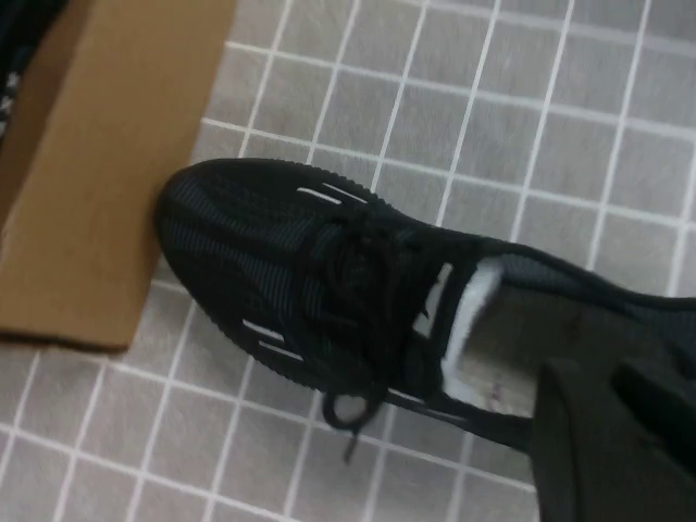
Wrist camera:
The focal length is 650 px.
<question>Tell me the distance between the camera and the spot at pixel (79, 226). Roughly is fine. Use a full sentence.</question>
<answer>The spot at pixel (79, 226) appears at a camera distance of 28 centimetres.</answer>
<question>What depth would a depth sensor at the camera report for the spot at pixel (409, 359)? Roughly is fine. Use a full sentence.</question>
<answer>The z-distance from the camera to the spot at pixel (409, 359) is 23 centimetres.</answer>
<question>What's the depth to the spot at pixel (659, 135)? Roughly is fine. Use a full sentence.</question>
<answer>The camera depth at the spot at pixel (659, 135) is 33 centimetres.</answer>
